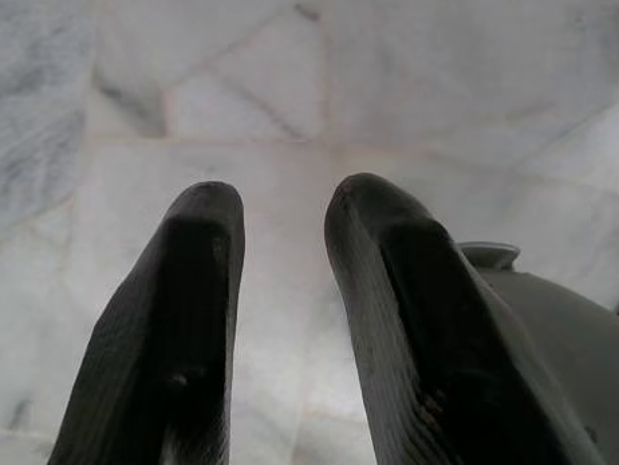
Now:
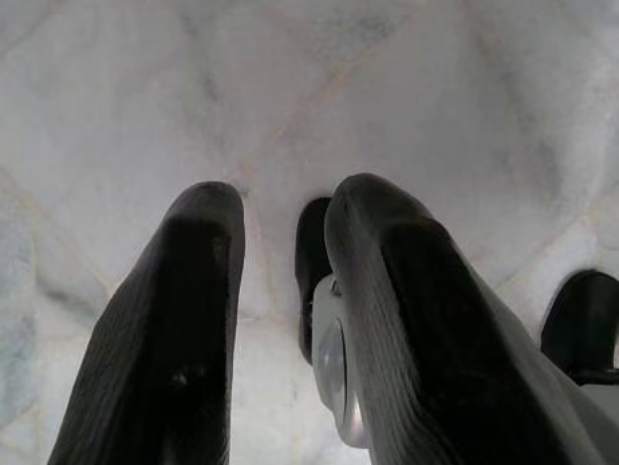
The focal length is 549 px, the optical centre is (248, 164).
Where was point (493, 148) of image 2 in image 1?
[570, 7]
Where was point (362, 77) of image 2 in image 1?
out of view
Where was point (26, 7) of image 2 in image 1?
out of view
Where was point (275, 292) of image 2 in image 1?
[330, 117]
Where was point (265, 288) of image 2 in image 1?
[321, 112]
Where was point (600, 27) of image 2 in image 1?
out of view
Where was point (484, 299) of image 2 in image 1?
on the gripper
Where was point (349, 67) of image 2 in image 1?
out of view
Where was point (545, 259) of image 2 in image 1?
[606, 122]
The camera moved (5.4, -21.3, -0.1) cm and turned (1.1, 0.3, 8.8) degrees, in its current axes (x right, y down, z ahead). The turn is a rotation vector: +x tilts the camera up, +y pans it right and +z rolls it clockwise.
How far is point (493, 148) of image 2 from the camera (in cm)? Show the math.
Match in image 1: (570, 7)
Lens distortion: small
Without the rotation = (570, 7) rotated by (-1.1, -0.3, -8.8) degrees = (537, -28)
Disparity in y = -28 - 148 = -176 px
Pixels from centre = -28 - 164 = -192 px
Depth = (focal length · move down - pixels from centre · move ahead) / disparity = (549 · (-21.3) - (-192) · (-0.1)) / (-176) = (-11693.7 - 19.2) / (-176) = -11712.9 / (-176) = 66.6 cm
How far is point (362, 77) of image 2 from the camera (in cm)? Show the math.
Match in image 1: out of view, so can't triangulate
Depth by eye ≈ 67.0 cm
